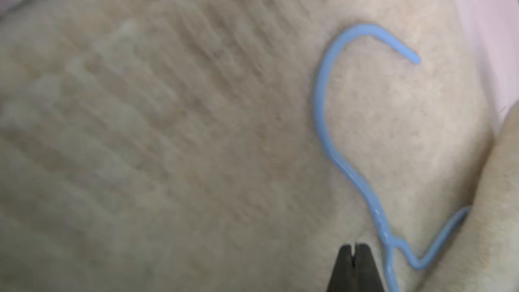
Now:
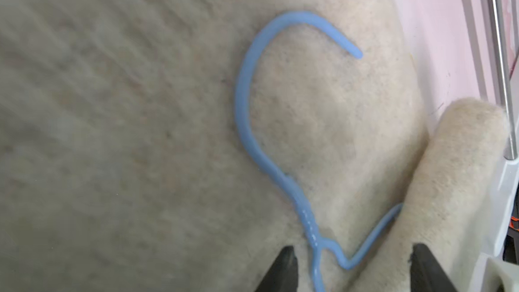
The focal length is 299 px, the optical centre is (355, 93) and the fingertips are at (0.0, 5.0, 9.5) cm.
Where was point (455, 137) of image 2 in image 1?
out of view
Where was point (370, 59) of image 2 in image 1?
[435, 58]
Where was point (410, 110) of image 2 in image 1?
[475, 108]
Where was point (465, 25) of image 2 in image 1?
out of view
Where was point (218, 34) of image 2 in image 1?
[314, 35]
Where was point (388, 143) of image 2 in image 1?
[454, 138]
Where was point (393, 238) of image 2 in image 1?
[469, 230]
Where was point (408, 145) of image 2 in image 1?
[474, 142]
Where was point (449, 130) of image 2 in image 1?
[517, 127]
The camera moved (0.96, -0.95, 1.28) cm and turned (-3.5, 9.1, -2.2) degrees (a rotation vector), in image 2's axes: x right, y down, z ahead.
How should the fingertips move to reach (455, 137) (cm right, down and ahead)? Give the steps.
In image 1: out of view, so can't triangulate
Depth ≈ 16.6 cm
Right of the camera ≈ 5.6 cm
Down from the camera ≈ 2.3 cm
Offset = (right, down, depth) - fingertips = (5.6, 2.3, 16.6) - (0.0, 5.0, 9.5) = (5.6, -2.7, 7.1) cm
Between the fingers? no
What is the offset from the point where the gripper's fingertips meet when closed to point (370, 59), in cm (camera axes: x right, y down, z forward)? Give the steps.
In image 1: (435, 58)
Lens distortion: small
With the camera's turn undone = (435, 58) rotated by (3.5, -9.1, 2.2) degrees = (388, 43)
Shift in x = 388 - 370 = 18 px
Pixels from centre = 388 - 355 = 33 px
Depth = (focal length · move right - pixels from centre · move ahead) / shift = (299 · 0.96 - 33 · 1.28) / 18 = (287.04 - 42.24) / 18 = 244.8 / 18 = 13.6 cm
Right of the camera = (x - centre x) · depth / focal length = (370 - 355) · 13.6 / 299 = 0.7 cm
Down from the camera = (y - centre y) · depth / focal length = (59 - 93) · 13.6 / 299 = -1.5 cm
Offset = (right, down, depth) - fingertips = (0.7, -1.5, 13.6) - (0.0, 5.0, 9.5) = (0.7, -6.5, 4.1) cm
Between the fingers? no
